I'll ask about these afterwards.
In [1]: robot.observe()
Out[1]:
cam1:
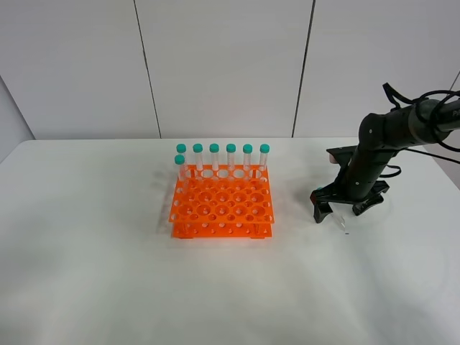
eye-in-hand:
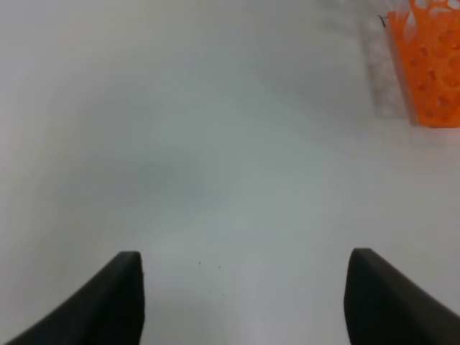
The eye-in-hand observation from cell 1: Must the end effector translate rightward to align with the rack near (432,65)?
yes
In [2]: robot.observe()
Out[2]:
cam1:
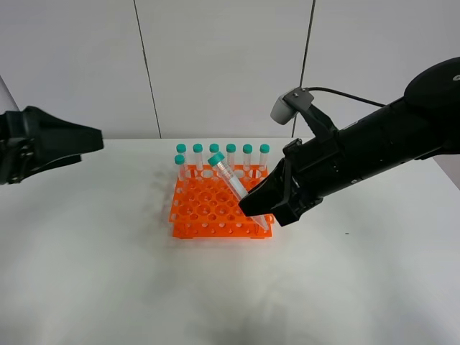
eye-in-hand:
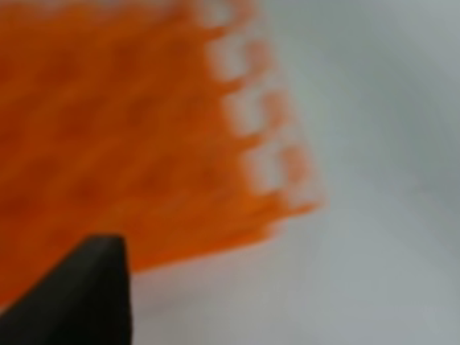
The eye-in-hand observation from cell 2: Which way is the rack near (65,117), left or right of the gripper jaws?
left
